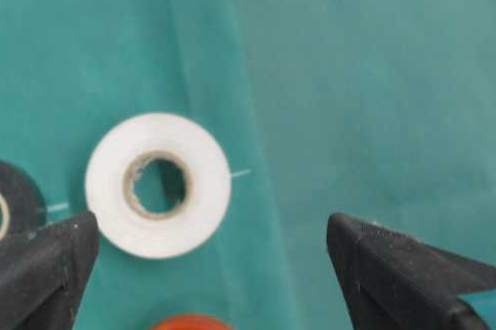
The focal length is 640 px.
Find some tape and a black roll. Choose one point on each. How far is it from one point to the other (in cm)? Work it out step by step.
Tape: at (142, 139), depth ≈ 34.6 cm
Black roll: at (1, 179), depth ≈ 34.6 cm
Gap in the image plane ≈ 7.9 cm
Depth gap = 34.6 - 34.6 = 0.0 cm
Total distance = √(gap in the image plane² + depth gap²) = √(7.9² + 0.0²) = 7.9 cm
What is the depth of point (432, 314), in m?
0.093
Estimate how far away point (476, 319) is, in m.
0.084
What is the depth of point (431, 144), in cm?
37.4
